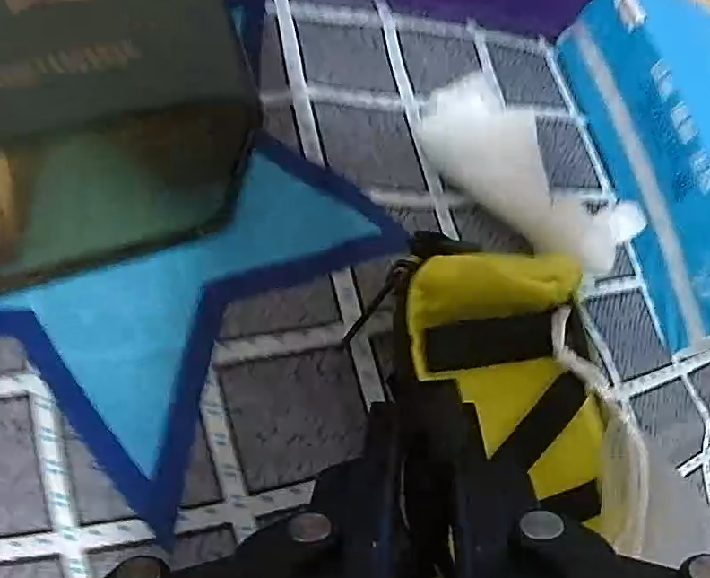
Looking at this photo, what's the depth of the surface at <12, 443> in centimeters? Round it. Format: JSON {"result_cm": 11}
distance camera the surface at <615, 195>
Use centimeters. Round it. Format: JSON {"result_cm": 21}
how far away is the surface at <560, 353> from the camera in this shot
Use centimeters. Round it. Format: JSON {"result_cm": 14}
